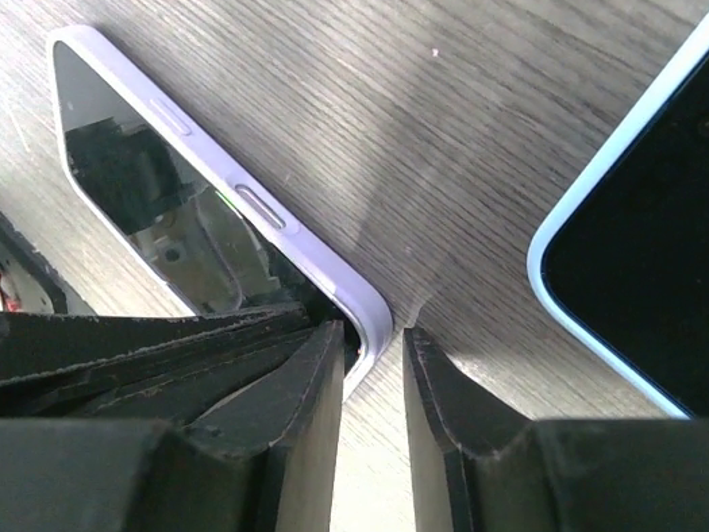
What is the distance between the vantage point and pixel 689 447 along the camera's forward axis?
32 mm

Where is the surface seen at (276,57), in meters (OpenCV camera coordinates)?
(-0.020, -0.052, 0.134)

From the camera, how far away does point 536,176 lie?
104 mm

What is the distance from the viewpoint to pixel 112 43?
17.9cm

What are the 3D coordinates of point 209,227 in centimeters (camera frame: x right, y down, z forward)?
(-4.6, -1.2, 17.3)

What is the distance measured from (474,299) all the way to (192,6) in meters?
0.109

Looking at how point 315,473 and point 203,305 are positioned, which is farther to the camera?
point 203,305

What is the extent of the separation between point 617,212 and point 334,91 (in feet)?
0.237

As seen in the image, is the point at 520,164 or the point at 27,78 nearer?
the point at 520,164

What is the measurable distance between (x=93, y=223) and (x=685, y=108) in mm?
256

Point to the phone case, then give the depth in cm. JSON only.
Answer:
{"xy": [276, 222], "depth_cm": 15.2}

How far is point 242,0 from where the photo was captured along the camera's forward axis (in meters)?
0.133

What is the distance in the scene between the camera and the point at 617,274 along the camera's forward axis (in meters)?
0.090

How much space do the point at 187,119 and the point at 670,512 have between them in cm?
16.4

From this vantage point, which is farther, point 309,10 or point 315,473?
point 309,10

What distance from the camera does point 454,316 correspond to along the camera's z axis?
0.136 m

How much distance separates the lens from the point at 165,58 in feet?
0.537

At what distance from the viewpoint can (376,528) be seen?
224 mm
